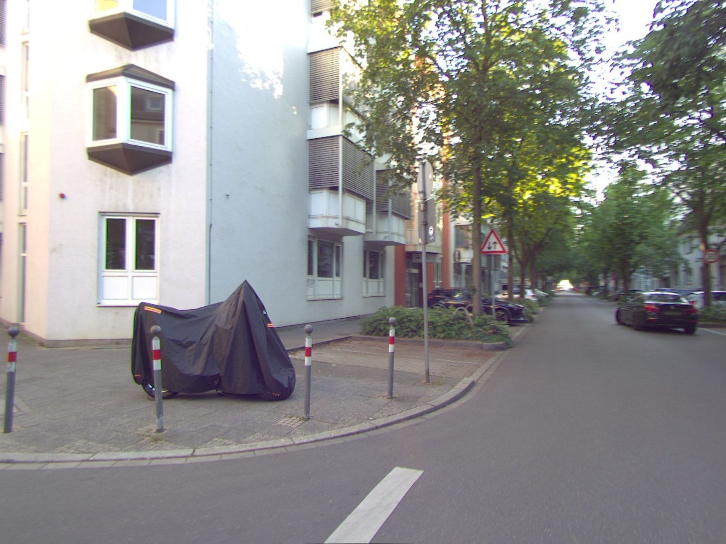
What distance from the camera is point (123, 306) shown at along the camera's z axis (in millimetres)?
10445

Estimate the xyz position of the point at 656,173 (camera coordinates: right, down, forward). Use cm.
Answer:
(1495, -484, 2288)

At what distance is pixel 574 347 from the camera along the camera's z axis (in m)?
11.2

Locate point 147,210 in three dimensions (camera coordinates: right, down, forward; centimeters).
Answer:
(-513, -141, 1061)

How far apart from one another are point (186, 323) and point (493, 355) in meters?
6.75

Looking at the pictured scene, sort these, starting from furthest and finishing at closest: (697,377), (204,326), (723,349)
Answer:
(723,349) > (697,377) > (204,326)

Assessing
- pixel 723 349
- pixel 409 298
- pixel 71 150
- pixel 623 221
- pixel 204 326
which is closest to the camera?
pixel 204 326

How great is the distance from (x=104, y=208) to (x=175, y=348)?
6320 millimetres

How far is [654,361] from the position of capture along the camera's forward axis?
9.13 meters

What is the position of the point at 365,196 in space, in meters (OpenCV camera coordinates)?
(0.08, -2.82, 17.44)

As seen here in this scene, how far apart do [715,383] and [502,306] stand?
12.1 m

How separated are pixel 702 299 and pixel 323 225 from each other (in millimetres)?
17407

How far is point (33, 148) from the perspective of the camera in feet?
37.5

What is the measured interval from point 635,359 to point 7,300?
18.3 metres

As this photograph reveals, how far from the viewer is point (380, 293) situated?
853 inches

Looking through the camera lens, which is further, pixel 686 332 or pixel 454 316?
pixel 686 332

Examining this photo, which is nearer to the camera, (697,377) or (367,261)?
(697,377)

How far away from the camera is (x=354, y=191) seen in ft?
53.0

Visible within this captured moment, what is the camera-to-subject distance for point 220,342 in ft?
19.2

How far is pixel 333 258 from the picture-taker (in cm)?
1719

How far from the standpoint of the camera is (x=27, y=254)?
1201 cm

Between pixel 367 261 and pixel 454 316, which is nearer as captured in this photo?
pixel 454 316

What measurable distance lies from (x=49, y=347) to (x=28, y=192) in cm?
461
